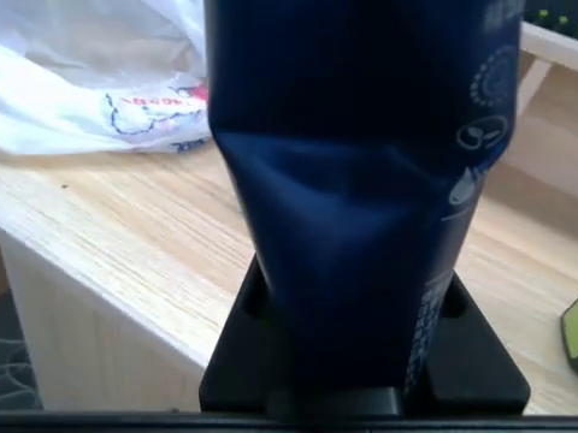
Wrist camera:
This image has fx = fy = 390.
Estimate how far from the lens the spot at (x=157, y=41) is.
54.5 centimeters
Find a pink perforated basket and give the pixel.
no pink perforated basket in this image
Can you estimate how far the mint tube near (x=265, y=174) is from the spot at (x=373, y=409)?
not in view
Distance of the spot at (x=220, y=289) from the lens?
27.5 centimeters
